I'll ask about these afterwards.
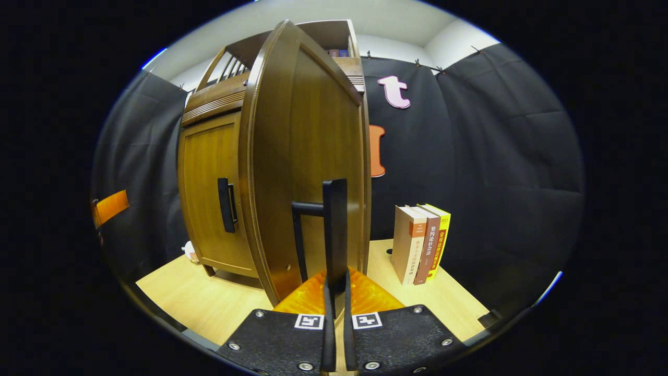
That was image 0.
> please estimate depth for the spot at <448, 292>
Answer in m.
0.090
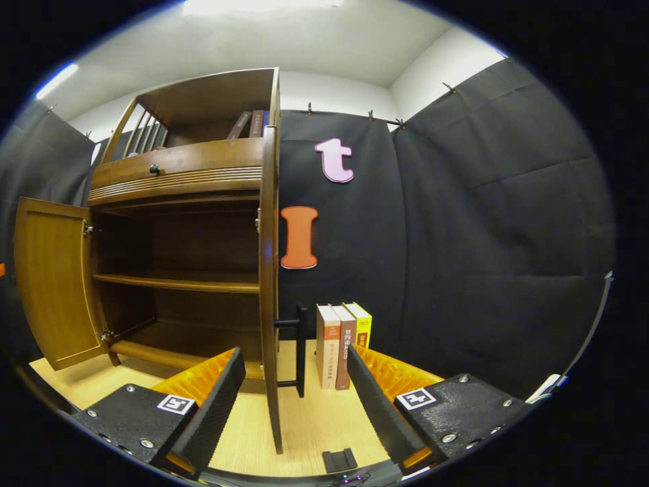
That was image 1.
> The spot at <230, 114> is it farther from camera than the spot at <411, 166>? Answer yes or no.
No.
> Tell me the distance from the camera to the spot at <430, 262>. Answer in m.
0.265
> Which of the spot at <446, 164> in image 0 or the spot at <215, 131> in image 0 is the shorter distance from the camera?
spot at <215, 131> in image 0
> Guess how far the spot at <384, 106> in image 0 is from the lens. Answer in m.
0.230
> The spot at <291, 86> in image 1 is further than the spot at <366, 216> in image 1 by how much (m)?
0.110
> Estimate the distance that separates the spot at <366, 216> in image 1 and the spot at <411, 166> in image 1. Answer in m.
0.122
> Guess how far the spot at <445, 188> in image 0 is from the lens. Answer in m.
0.235
